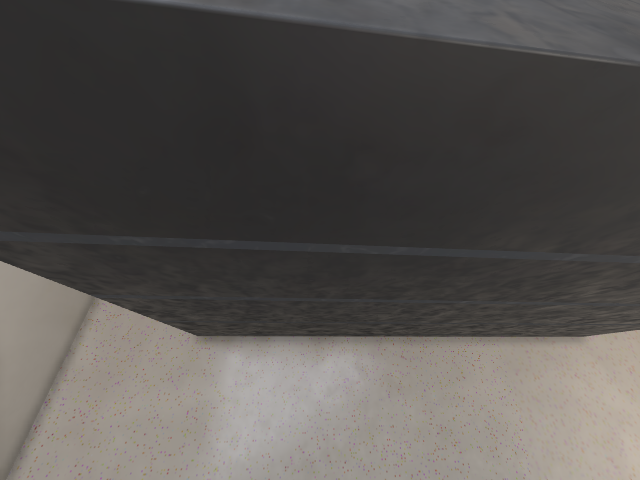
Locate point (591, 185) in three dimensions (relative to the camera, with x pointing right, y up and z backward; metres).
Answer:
(0.225, 0.045, -0.190)

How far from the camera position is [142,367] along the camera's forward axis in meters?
0.853

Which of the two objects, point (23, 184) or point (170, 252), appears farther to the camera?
point (170, 252)

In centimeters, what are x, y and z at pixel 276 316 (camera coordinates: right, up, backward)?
(-11.7, -20.6, -61.5)

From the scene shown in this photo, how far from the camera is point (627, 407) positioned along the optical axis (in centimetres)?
94.9

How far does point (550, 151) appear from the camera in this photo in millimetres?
160

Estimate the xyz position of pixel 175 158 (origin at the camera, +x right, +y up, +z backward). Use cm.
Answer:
(-10.2, 5.8, -16.1)

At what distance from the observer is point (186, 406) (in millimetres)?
809

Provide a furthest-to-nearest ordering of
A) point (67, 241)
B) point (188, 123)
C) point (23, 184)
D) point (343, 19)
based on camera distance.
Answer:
point (67, 241) → point (23, 184) → point (188, 123) → point (343, 19)

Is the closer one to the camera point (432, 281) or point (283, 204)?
point (283, 204)

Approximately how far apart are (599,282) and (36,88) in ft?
2.360

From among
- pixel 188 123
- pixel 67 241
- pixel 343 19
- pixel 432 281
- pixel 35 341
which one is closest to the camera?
pixel 343 19

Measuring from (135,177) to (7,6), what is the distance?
9.6 cm

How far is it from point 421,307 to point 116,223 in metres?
0.577

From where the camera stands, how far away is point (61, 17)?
0.318 ft

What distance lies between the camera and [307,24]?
100mm

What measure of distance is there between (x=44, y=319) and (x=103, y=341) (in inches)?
7.53

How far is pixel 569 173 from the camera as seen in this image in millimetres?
178

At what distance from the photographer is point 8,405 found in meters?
0.681

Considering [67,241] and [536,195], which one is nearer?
[536,195]

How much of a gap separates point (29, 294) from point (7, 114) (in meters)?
0.976

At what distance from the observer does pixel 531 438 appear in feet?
2.830

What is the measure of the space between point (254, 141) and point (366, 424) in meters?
1.029
